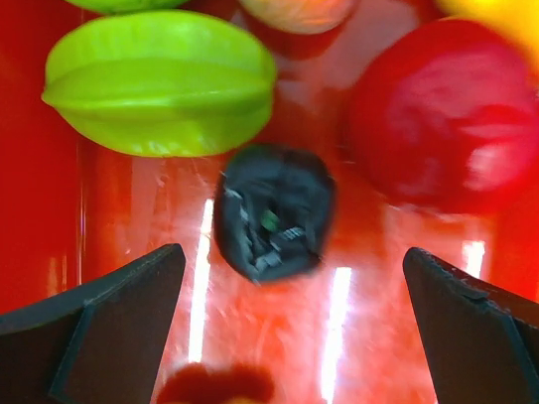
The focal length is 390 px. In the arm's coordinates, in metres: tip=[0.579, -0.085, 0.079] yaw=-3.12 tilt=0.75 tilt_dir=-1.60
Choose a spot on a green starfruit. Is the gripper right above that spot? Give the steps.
Green starfruit: at (159, 79)
Going straight down, the gripper lands at: (293, 254)
Error right in the image ~ -0.051 m
Error up in the image ~ 0.067 m
Image right, in the arm's axes = (cos(yaw), sin(yaw)) = (cos(-3.12), sin(-3.12)) = (-1.000, -0.022)
Image up, in the arm's axes = (-sin(yaw), cos(yaw)) = (0.022, -1.000)
Move = error right * image right + error up * image up = -0.051 * (-1.000, -0.022) + 0.067 * (0.022, -1.000) = (0.052, -0.066) m
New position = tip + move = (0.579, -0.085) + (0.052, -0.066) = (0.631, -0.151) m
Length of the move = sqrt(0.052**2 + (-0.066)**2) = 0.084 m
Lined up (within 0.02 m)? 0.084 >= 0.02, so no
